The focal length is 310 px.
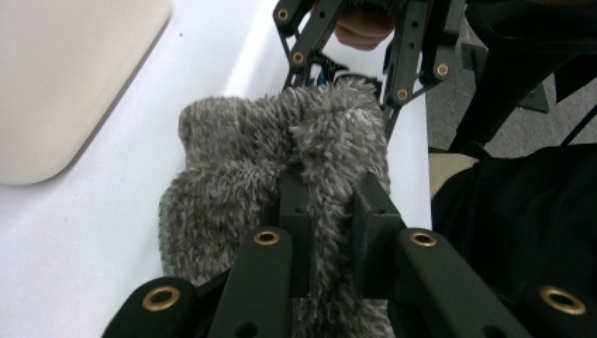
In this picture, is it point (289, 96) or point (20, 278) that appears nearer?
point (289, 96)

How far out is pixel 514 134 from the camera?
1168 mm

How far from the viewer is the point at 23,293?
0.20 metres

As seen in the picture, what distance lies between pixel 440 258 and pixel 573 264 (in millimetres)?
294

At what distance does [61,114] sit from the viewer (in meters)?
0.23

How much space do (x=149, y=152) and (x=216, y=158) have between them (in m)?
0.17

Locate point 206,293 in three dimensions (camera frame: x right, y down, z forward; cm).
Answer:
(-1.9, 2.6, 6.4)

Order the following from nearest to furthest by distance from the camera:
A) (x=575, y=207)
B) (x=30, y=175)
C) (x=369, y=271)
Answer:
(x=369, y=271) < (x=30, y=175) < (x=575, y=207)

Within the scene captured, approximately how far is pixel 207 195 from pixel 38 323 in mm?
187

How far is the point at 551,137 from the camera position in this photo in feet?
3.87

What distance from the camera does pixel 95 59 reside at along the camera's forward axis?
0.816 ft

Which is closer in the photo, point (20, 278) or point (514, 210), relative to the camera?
point (20, 278)

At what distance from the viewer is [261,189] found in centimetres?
9.9

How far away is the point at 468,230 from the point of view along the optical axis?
32.3 centimetres

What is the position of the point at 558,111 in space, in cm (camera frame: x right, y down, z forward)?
(106.5, -23.5, 124.2)

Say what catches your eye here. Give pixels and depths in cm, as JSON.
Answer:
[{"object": "cloth", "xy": [240, 162], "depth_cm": 11.1}]

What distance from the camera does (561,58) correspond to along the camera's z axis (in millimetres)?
379
